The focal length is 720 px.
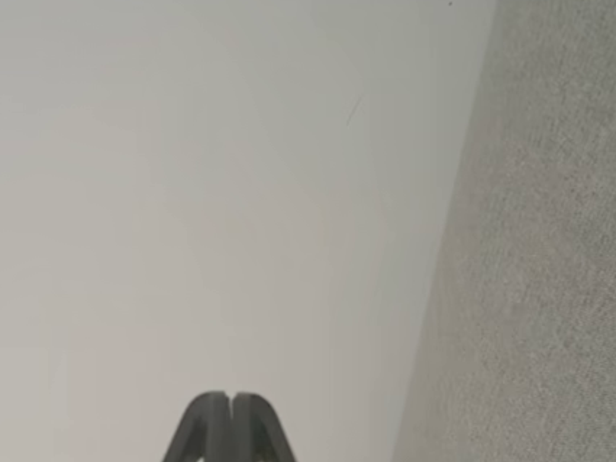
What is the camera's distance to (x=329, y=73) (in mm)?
566

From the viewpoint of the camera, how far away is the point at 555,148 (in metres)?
0.279

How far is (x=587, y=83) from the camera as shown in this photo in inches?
10.25

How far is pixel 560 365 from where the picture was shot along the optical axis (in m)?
0.265

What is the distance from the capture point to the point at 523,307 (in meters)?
0.298

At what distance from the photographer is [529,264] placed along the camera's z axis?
0.971 feet

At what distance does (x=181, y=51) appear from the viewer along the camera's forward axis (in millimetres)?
530

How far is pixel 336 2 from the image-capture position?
1.817 feet

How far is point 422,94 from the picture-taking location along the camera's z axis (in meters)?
0.591
